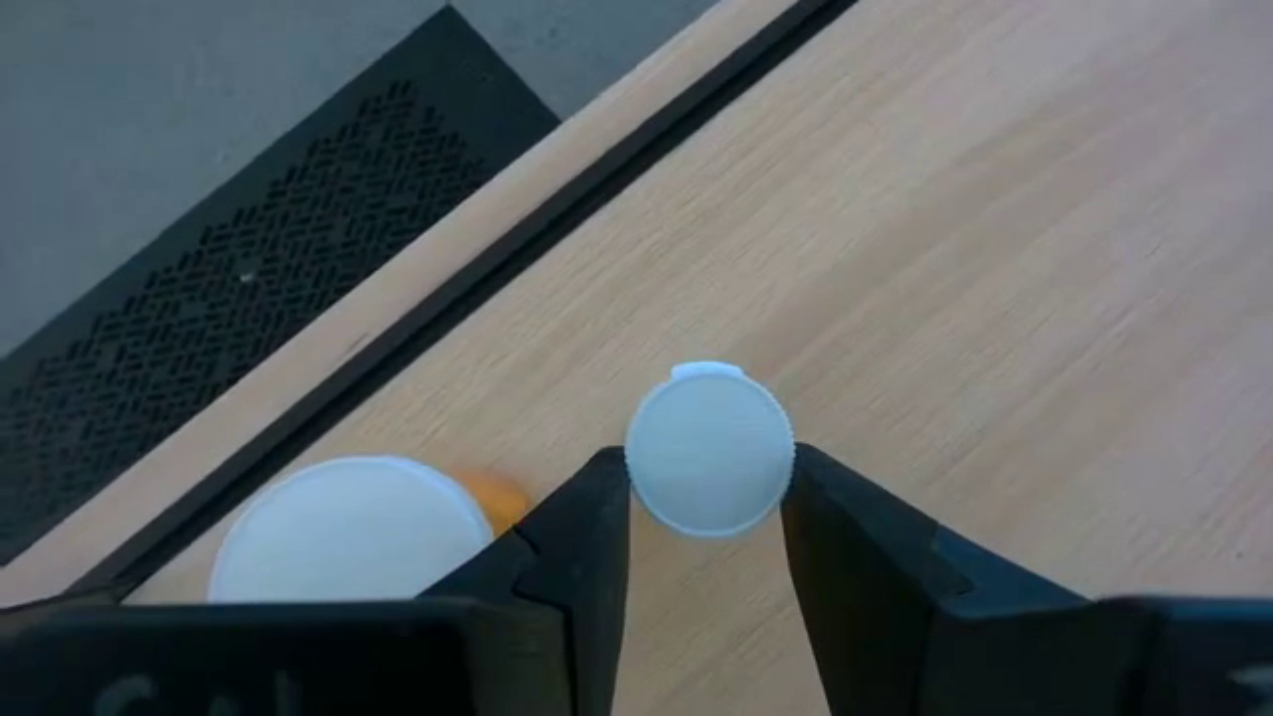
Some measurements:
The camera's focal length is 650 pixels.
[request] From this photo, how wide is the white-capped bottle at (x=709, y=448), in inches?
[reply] 1.0 in
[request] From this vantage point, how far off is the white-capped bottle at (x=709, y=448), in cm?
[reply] 9.6 cm
